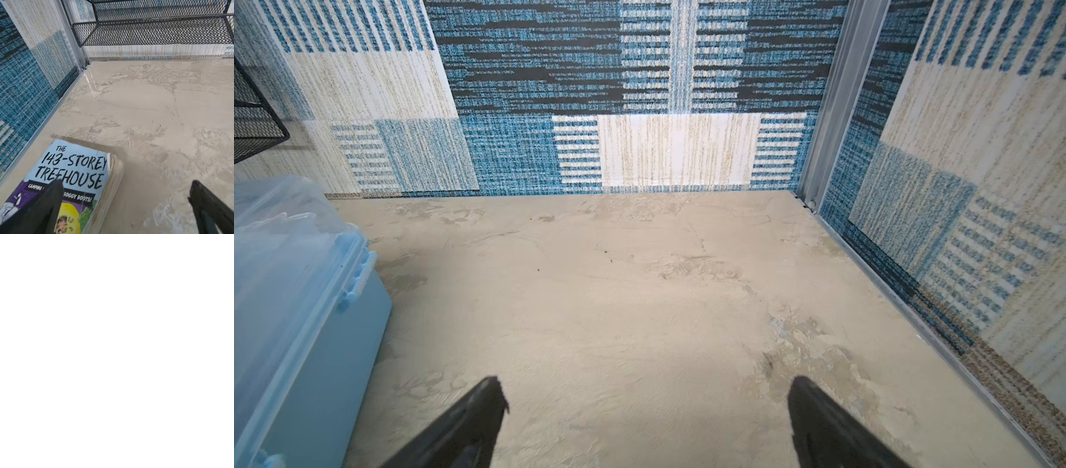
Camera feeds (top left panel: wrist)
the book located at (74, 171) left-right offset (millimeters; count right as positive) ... -66
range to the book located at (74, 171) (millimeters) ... 176
